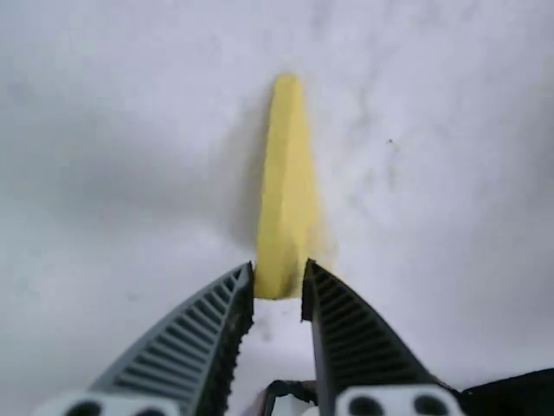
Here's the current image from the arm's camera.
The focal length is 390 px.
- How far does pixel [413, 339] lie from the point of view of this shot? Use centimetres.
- I'd say 19.9 centimetres.
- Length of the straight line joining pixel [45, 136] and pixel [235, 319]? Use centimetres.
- That's roughly 9.2 centimetres.
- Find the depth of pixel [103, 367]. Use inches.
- 8.0 inches from the camera.
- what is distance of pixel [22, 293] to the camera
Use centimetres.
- 17.3 centimetres.
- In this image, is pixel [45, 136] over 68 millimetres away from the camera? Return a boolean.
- True
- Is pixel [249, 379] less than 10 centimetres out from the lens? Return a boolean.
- False
